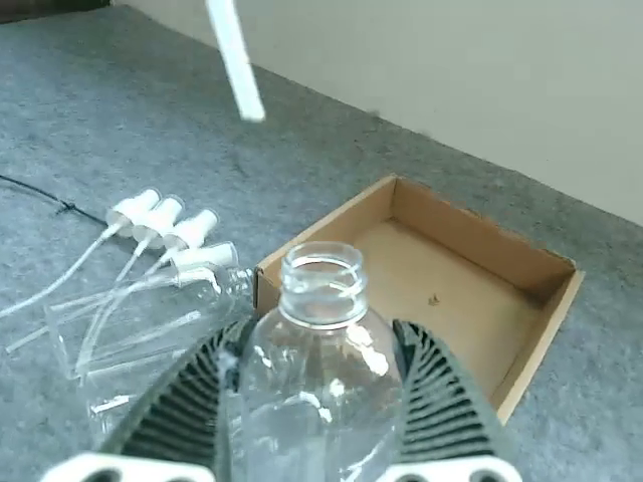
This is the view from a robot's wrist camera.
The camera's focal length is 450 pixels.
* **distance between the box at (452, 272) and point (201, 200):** 0.203m
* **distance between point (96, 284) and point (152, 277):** 0.032m
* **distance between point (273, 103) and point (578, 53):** 0.296m
